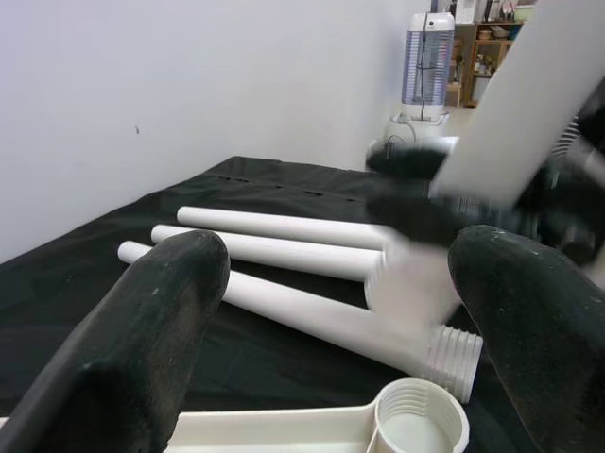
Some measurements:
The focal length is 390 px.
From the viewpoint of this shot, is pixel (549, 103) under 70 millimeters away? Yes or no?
no
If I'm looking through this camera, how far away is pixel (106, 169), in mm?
about 539 millimeters
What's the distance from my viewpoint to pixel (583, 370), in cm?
about 5.8 centimeters
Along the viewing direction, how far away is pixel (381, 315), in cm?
about 26.4 centimeters
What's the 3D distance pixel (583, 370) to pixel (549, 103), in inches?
about 5.4 inches
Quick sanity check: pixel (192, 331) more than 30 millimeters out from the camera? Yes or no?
yes
